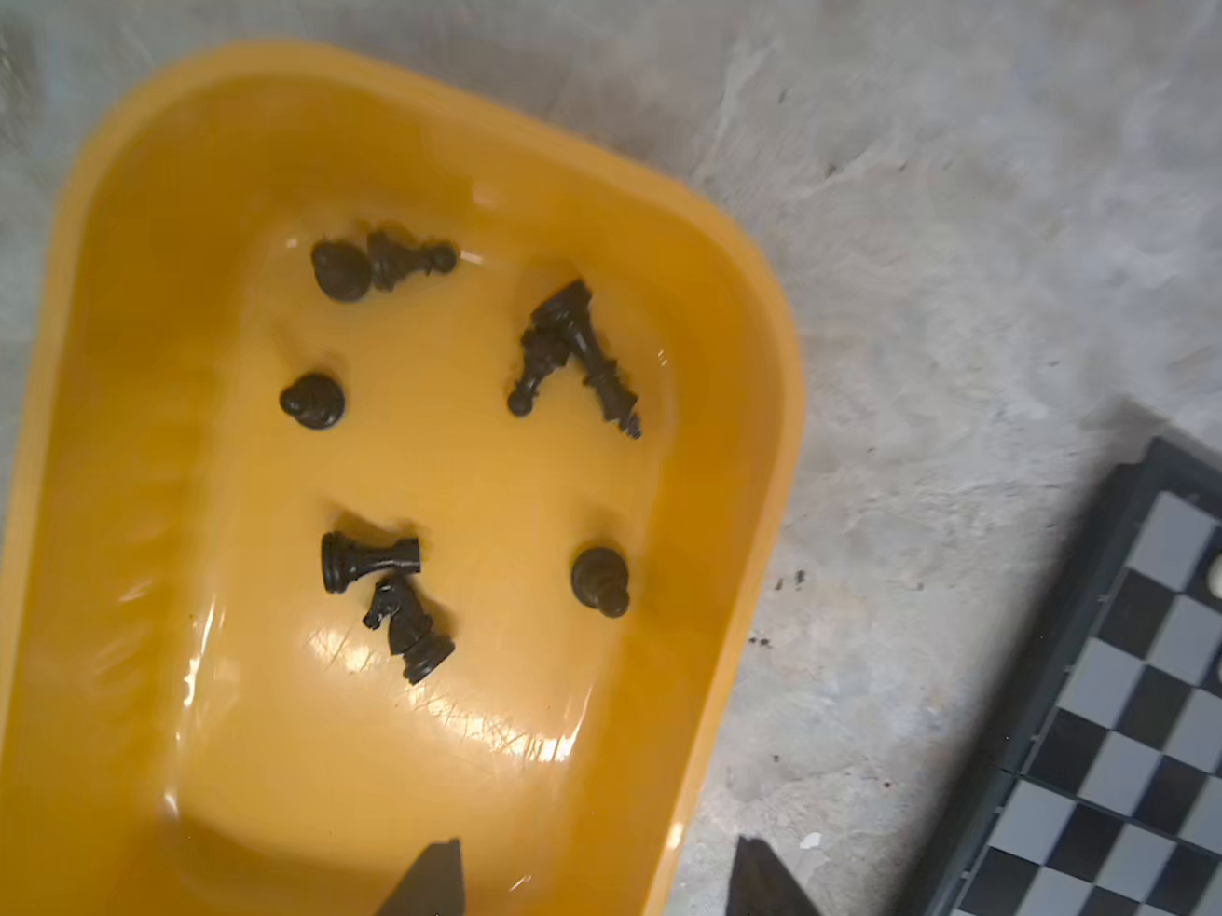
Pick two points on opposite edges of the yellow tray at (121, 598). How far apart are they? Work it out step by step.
Real size ~ 16.7 cm
Edges: (5, 519), (746, 640)
Apparent size = sqrt((746 - 5)**2 + (640 - 519)**2) = 751 px
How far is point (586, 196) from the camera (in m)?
0.15
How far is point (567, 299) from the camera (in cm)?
19.4
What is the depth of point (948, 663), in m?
0.25
